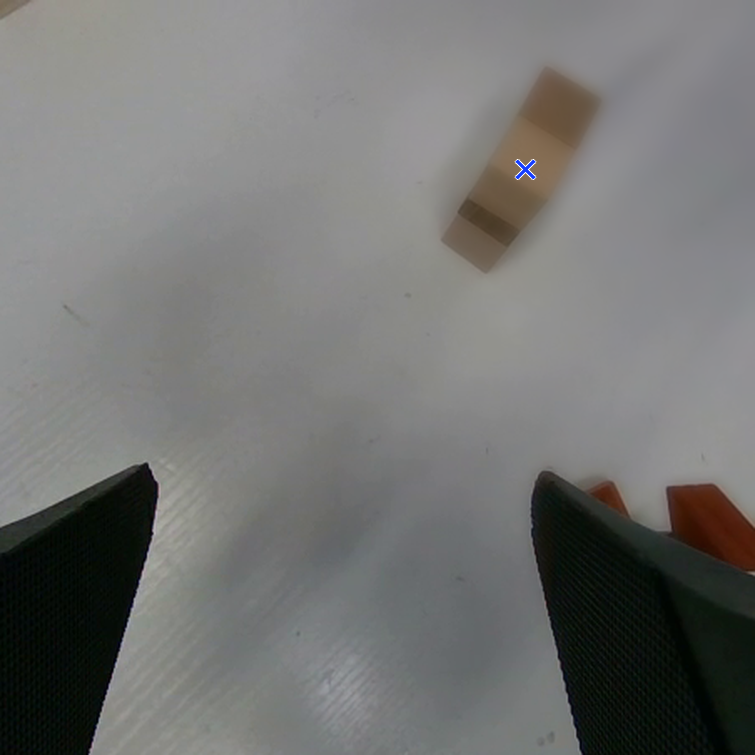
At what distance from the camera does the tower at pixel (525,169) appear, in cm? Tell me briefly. Somewhere near 27.4 centimeters.
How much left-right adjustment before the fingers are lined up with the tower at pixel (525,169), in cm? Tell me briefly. About 7.1 centimeters right, I think.
